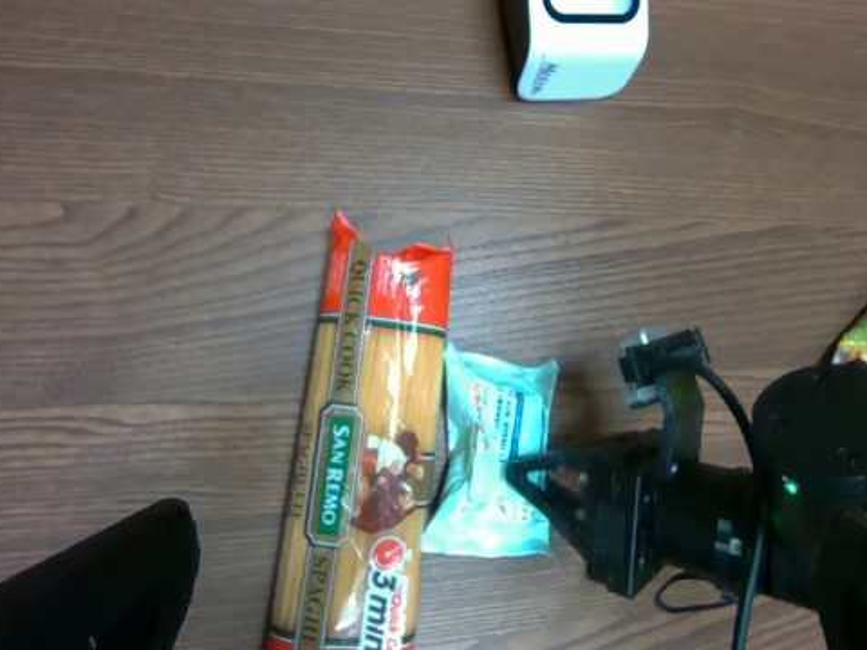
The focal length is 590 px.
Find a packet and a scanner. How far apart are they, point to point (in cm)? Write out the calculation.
Packet: pixel (494, 452), depth ≈ 36.5 cm
Scanner: pixel (577, 42), depth ≈ 39.3 cm
Gap in the image plane ≈ 27.5 cm
Depth gap = 39.3 − 36.5 = 2.8 cm
Total distance = √(gap in the image plane² + depth gap²) = √(27.5² + 2.8²) = 27.6 cm
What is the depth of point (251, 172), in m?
0.384
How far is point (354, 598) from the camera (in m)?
0.325
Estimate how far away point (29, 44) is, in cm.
36.2
